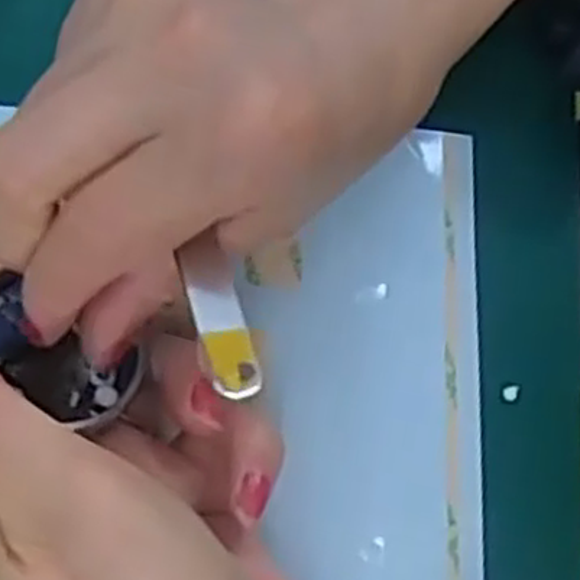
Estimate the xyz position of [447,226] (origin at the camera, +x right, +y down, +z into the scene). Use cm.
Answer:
(4.2, -1.8, 28.7)

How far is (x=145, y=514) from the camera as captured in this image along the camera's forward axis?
19.3cm

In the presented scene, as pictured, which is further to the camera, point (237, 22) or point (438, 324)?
point (438, 324)

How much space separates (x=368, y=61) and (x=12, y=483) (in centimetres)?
10.7

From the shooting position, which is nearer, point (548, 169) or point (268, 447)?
point (268, 447)

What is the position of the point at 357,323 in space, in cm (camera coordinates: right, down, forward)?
(1.7, 0.8, 27.9)

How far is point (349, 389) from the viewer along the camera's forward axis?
277mm

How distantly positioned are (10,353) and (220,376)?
0.064m

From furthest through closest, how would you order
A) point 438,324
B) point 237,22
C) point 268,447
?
point 438,324 > point 268,447 > point 237,22

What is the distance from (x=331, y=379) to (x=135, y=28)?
115 millimetres

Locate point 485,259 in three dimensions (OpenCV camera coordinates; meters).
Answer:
(0.052, -0.009, 0.289)

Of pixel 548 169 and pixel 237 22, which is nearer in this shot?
pixel 237 22

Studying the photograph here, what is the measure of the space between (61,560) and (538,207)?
0.167 metres

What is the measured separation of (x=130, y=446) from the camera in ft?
0.801

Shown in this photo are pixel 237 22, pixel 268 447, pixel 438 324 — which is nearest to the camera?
pixel 237 22

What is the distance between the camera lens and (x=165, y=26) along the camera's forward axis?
0.198 meters

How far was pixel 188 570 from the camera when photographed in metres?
0.192

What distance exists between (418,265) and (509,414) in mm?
44

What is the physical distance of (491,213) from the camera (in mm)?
291

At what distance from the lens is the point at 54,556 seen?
18.7 centimetres

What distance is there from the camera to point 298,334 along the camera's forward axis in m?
0.278

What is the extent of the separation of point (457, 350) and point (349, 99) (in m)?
0.097

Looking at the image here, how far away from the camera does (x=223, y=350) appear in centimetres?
20.3
